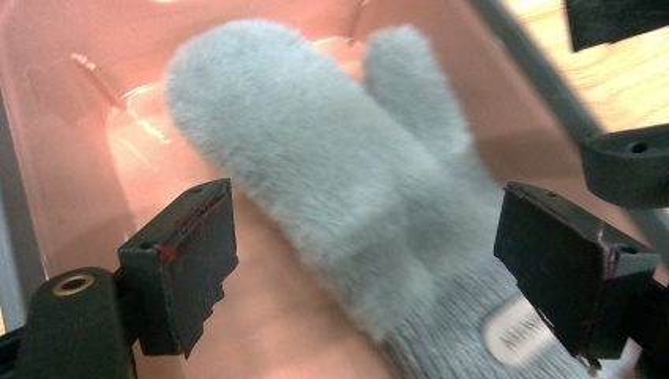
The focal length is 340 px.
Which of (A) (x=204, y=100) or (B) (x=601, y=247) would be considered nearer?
(B) (x=601, y=247)

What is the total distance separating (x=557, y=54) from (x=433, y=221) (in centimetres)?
24.1

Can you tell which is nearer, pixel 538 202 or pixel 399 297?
pixel 538 202

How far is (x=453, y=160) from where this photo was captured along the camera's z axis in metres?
0.148

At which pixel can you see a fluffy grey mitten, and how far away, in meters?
(332, 166), 0.122 meters

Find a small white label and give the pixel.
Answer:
(518,335)

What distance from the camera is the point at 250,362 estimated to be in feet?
0.518

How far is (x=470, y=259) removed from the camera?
0.387 feet

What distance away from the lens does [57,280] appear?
0.061 meters

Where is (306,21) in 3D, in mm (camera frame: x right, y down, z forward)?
(-18, -107, 216)

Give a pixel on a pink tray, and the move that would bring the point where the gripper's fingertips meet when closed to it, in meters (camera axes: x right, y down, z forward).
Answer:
(95,149), offset (-0.128, -0.028, 0.054)

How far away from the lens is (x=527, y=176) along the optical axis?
0.533 ft

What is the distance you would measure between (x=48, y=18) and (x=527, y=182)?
0.735 ft

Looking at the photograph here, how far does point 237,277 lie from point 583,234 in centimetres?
14.7

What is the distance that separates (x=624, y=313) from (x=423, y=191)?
76 millimetres

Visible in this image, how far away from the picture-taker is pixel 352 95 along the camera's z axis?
140mm

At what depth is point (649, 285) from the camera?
0.208 feet

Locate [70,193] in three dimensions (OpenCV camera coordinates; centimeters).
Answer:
(-10.4, 0.1, 13.3)

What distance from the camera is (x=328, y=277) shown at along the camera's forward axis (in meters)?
0.122

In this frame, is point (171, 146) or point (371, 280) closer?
point (371, 280)
